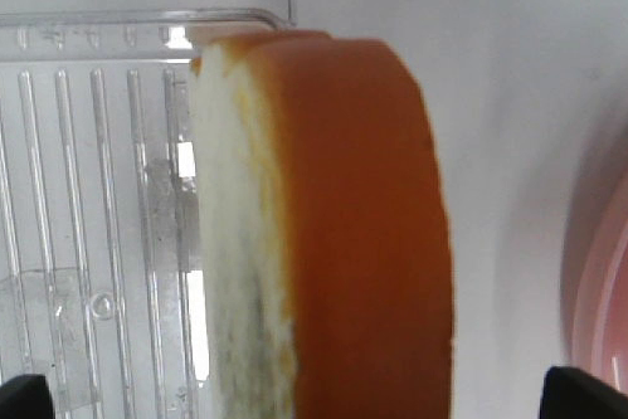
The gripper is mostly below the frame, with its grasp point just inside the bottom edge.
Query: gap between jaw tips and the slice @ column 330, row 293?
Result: That's about 5.5 cm.
